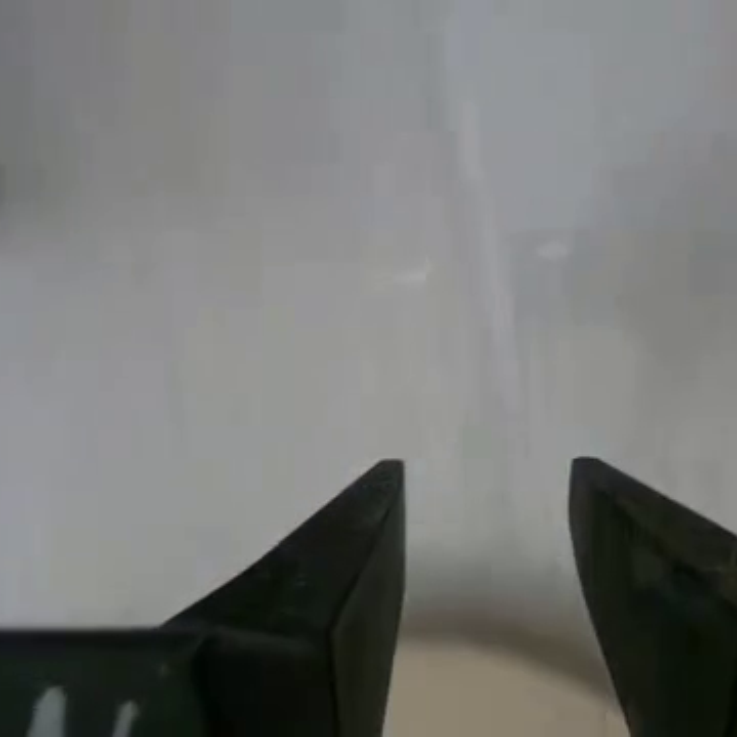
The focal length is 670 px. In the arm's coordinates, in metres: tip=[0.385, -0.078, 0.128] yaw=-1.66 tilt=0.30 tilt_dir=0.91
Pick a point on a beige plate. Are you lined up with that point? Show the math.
Beige plate: pixel (467, 692)
Spot straight below the gripper: (554, 363)
Offset right in the picture ≈ -0.032 m
Offset up in the picture ≈ -0.138 m
Picture right, in the arm's axes = (cos(yaw), sin(yaw)) = (cos(-1.66), sin(-1.66)) = (-0.089, -0.996)
Picture up, in the arm's axes = (-sin(yaw), cos(yaw)) = (0.996, -0.089)
Move = offset right × picture right + offset up × picture up = -0.032 × (-0.089, -0.996) + (-0.138) × (0.996, -0.089) = (-0.135, 0.044) m
Target = tip + move = (0.385, -0.078) + (-0.135, 0.044) = (0.250, -0.034) m
Length of the move = √((-0.135)² + 0.044²) = 0.142 m
Lined up (within 0.02 m)? 0.142 ≥ 0.02, so no
